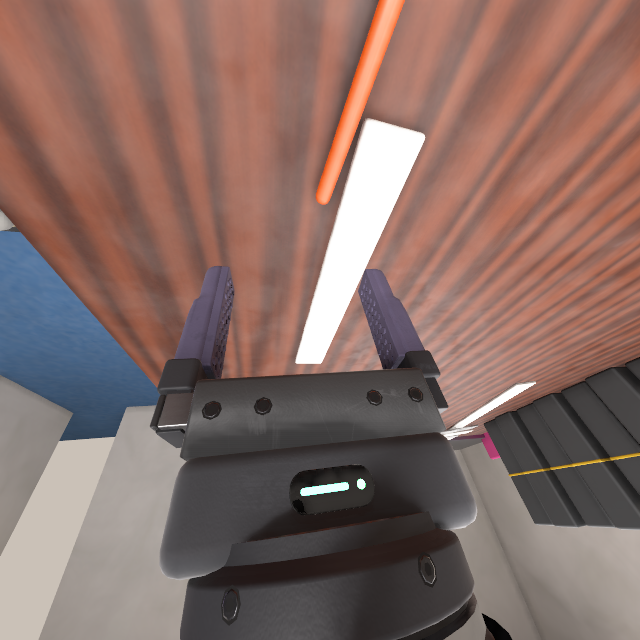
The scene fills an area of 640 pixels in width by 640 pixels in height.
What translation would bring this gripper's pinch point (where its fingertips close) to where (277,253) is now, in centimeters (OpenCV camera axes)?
(-3.4, -4.8, 12.3)

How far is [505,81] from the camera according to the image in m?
0.164

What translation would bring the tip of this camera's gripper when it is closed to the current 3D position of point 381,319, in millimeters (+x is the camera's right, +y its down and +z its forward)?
(39, 22, -20)

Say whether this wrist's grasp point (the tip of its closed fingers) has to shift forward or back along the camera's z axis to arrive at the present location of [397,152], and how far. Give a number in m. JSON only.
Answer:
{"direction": "forward", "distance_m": 0.055}

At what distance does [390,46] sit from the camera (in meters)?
0.145

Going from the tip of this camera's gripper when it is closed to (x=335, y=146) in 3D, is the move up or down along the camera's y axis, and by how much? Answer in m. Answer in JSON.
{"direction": "up", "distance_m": 0.104}

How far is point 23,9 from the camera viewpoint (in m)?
0.120

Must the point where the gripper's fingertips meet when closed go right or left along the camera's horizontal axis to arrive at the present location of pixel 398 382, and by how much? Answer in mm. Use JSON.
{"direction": "right", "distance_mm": 35}

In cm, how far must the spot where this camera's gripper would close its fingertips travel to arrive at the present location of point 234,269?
15.9

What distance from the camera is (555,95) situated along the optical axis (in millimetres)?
173

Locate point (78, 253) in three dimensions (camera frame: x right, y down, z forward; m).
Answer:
(-0.228, -0.063, 0.225)

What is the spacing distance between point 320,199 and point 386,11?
0.337 feet

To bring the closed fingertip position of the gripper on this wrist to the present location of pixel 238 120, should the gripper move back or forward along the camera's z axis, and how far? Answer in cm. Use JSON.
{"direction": "forward", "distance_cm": 3.5}

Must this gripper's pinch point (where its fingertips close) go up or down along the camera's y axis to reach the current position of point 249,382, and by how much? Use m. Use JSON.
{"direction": "down", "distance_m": 0.040}

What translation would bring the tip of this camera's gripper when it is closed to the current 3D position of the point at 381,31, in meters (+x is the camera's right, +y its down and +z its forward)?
(0.045, -0.138, 0.003)

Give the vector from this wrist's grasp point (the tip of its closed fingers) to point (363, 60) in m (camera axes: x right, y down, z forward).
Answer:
(0.037, -0.132, 0.013)

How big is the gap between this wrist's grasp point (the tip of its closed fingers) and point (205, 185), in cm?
13.6

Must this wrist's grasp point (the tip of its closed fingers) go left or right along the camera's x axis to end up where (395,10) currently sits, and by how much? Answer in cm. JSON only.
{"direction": "right", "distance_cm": 5.1}
